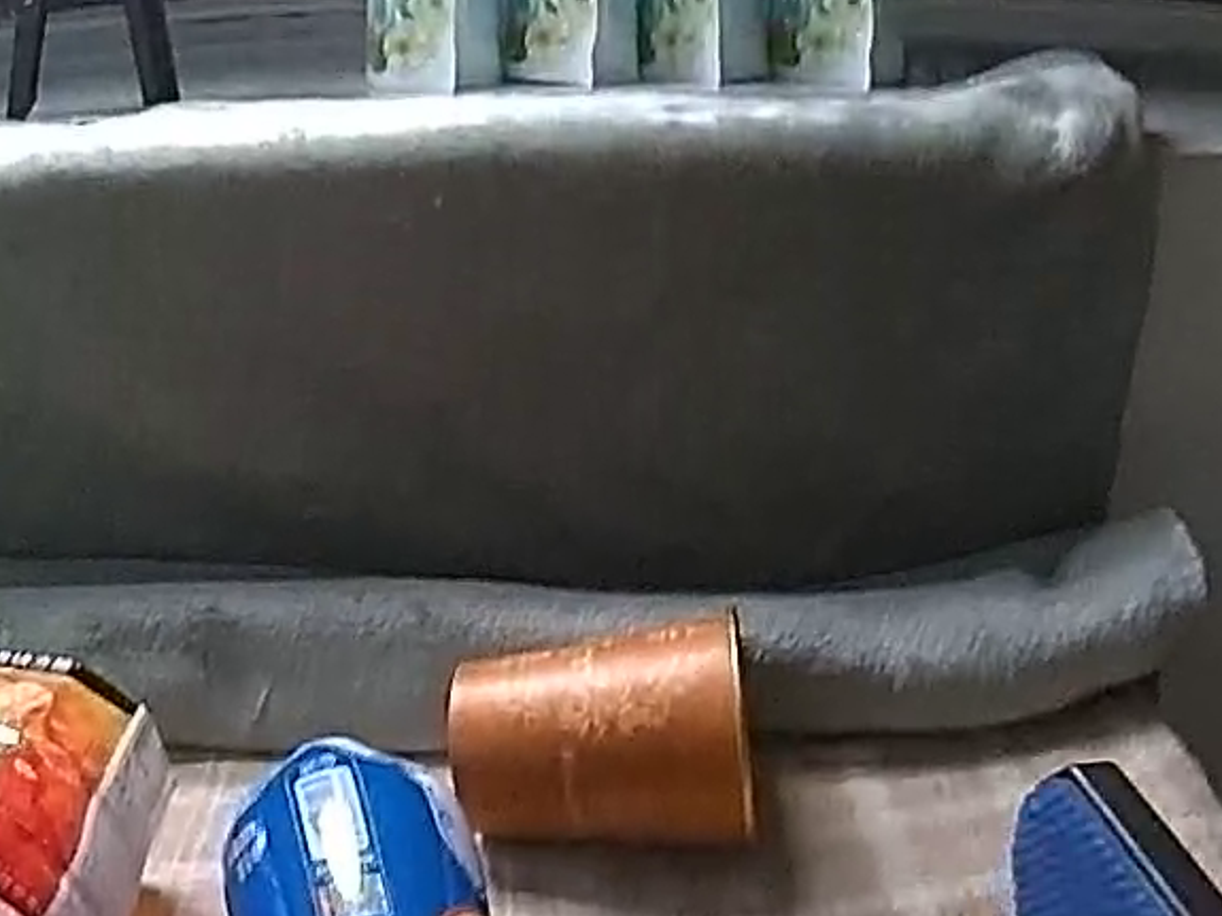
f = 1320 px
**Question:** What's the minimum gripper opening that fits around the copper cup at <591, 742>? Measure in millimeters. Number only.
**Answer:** 56

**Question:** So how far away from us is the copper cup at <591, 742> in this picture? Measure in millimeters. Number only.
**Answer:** 349

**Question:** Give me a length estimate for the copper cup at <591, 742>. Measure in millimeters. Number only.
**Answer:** 82

